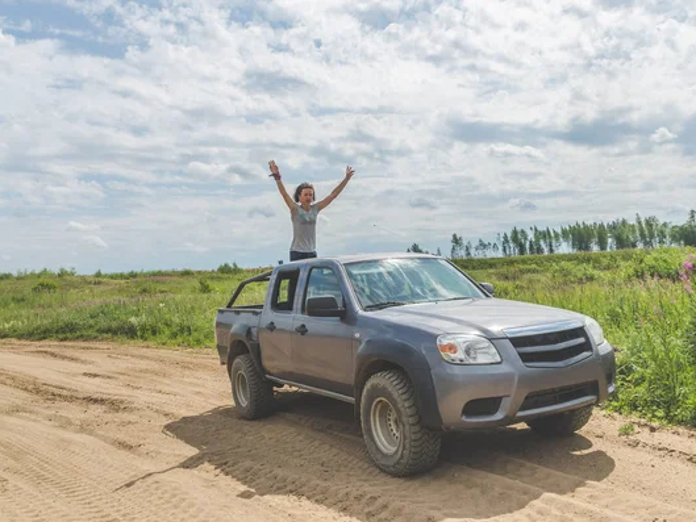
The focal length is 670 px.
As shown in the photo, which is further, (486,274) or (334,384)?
(486,274)

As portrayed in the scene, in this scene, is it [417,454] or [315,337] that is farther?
[315,337]

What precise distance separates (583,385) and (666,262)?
23.9 meters

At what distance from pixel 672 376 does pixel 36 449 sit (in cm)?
722

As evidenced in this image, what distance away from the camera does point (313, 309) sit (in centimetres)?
607

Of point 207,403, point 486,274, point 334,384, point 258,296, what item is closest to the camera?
point 334,384

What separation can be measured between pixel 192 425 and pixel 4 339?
47.5ft

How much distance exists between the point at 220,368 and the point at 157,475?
6421 mm

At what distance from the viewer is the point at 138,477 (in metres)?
6.26

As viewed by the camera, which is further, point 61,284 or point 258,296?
point 61,284

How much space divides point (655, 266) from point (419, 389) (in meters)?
24.3

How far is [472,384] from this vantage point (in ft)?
16.9

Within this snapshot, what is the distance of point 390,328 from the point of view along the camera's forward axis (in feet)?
18.9

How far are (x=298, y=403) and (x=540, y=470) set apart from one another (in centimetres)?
401

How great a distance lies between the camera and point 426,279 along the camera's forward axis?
22.7 ft

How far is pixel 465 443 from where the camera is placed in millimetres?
6490

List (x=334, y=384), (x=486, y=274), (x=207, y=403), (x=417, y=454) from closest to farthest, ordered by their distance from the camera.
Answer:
(x=417, y=454) < (x=334, y=384) < (x=207, y=403) < (x=486, y=274)

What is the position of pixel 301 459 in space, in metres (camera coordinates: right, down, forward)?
(-0.44, 1.92, 6.45)

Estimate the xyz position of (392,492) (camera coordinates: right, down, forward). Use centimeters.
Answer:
(36, 184, 529)

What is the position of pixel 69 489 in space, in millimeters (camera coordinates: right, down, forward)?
(-2532, 2079, 6075)

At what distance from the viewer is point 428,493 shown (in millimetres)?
5227

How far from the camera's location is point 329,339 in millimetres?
6591

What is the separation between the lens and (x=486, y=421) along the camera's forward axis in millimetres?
5213
